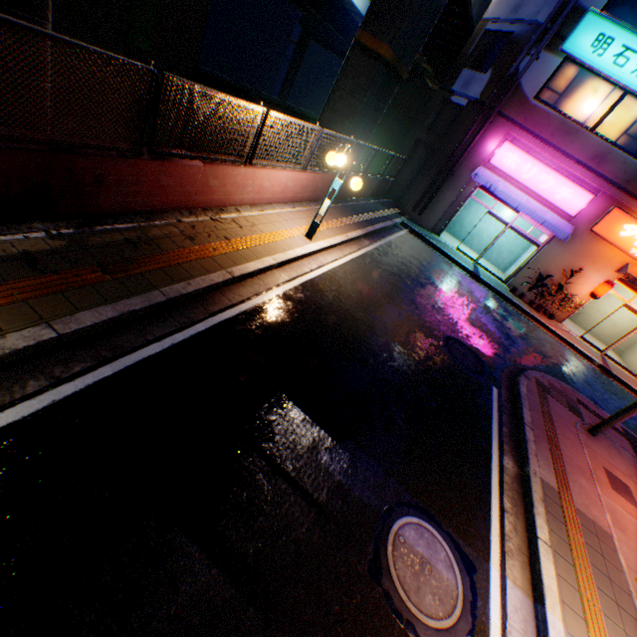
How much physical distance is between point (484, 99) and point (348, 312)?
1387 cm

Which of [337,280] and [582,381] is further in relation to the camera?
[582,381]

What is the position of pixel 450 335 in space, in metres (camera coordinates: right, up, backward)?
(3.73, -0.49, -9.01)

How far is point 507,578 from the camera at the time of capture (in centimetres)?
414

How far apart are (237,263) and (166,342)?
2.33 m

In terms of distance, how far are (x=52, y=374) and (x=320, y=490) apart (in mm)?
3183

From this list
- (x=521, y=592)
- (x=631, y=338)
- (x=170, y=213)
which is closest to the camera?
(x=521, y=592)

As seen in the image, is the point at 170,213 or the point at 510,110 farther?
the point at 510,110

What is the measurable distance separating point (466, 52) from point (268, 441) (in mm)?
20651

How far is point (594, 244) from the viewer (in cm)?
1452

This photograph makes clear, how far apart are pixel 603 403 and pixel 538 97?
13021 millimetres

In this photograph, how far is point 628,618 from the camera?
436cm

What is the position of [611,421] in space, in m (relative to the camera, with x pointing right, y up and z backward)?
(7.25, -2.55, -7.88)

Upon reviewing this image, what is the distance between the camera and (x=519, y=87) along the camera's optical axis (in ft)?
45.0

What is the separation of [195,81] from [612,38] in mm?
20214

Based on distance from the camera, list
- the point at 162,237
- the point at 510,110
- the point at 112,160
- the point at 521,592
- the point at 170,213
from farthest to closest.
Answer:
the point at 510,110 > the point at 170,213 > the point at 162,237 > the point at 112,160 > the point at 521,592

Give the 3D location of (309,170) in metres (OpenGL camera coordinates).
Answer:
(-0.28, 4.34, -9.34)

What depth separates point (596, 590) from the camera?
4453 millimetres

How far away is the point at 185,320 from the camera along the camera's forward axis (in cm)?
468

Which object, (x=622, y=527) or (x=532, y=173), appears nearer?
(x=622, y=527)

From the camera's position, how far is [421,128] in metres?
17.7

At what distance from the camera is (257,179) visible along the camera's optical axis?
771cm

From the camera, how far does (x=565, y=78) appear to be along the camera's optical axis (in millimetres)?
13422
